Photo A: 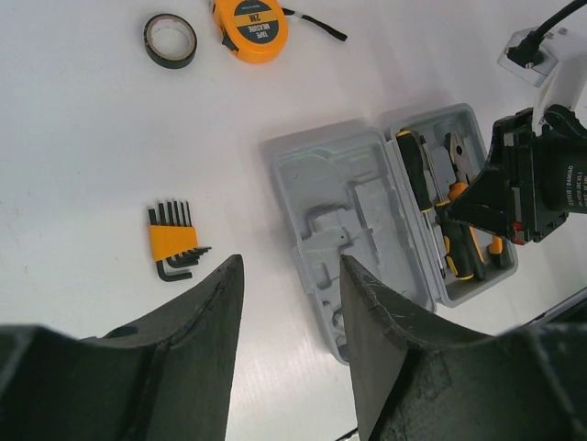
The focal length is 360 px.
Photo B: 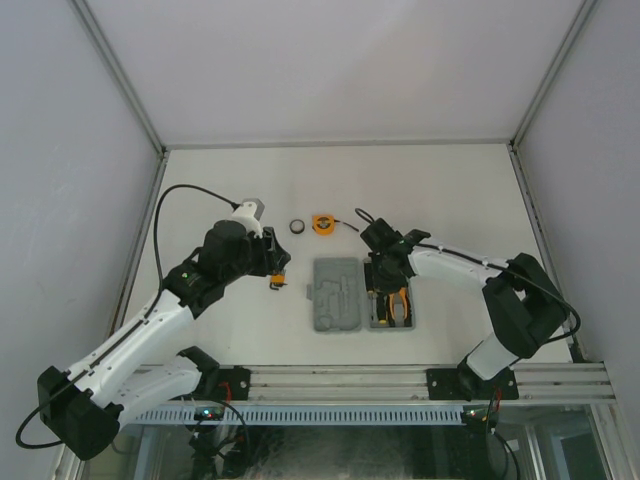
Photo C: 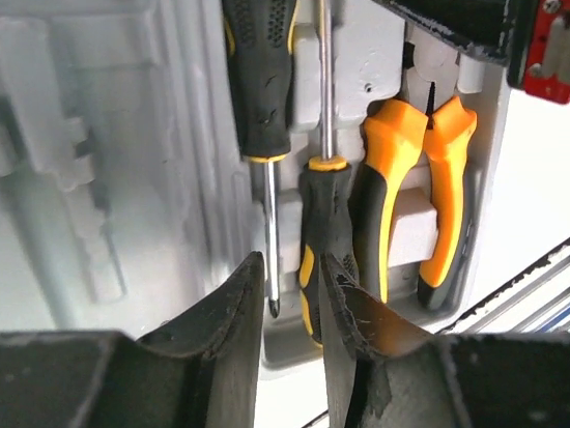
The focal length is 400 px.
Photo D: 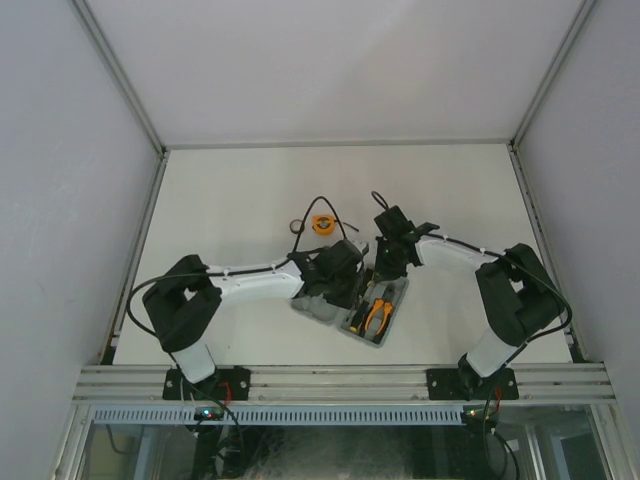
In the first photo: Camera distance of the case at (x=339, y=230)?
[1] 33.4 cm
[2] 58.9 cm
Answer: [1] 33.4 cm
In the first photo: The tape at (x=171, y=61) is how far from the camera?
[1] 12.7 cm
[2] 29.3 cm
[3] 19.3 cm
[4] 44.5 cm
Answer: [2] 29.3 cm
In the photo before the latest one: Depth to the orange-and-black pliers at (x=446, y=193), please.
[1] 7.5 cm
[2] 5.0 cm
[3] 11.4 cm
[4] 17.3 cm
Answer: [4] 17.3 cm
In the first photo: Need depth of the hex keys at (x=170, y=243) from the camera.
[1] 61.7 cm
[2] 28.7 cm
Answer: [2] 28.7 cm
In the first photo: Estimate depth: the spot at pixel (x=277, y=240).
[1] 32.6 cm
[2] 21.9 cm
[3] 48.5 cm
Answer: [1] 32.6 cm
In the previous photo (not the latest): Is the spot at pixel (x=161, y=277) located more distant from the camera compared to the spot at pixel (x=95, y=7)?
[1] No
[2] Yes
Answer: [2] Yes
